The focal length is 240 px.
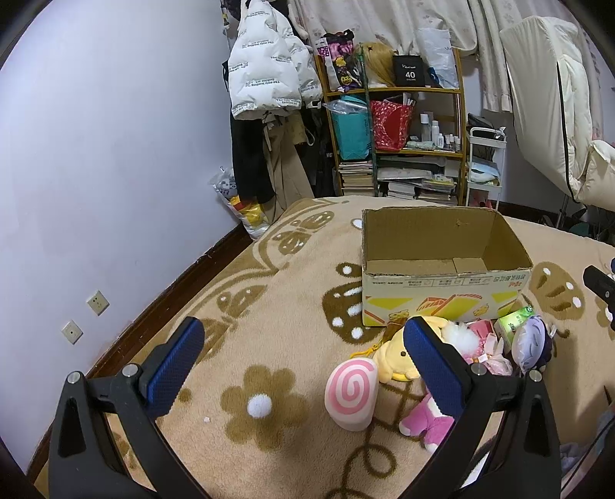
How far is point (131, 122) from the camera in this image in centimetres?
73.1

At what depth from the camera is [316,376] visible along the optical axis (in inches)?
10.78

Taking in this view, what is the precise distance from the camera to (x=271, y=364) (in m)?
0.30

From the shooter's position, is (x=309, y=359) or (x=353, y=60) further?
(x=353, y=60)

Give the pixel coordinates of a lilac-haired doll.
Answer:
(532, 344)

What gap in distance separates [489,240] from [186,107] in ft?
4.36

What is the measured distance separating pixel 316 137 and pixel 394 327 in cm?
119.4

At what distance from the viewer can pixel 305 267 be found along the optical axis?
0.44 m

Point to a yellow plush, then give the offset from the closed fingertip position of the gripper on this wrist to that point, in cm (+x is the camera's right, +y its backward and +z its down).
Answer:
(396, 355), offset (10.8, -11.3, 8.8)

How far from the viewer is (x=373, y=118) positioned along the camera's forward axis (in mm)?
970

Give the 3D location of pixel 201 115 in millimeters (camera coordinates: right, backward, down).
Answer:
(-546, -1033, -720)

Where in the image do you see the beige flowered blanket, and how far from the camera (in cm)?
(269, 307), 38.0 cm

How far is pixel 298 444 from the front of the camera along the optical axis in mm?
201

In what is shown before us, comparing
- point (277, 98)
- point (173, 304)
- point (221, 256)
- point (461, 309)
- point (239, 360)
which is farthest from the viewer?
point (221, 256)

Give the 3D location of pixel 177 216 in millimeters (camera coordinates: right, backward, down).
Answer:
(-635, -1068, -171)

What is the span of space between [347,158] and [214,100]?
814 mm

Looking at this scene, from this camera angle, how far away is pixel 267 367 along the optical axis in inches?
11.58

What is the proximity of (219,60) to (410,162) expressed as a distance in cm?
124.7

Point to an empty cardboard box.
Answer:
(446, 269)

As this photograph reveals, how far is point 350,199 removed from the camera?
67.0 cm

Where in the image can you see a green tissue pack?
(513, 321)

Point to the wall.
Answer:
(96, 154)

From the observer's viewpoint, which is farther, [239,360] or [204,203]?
[204,203]
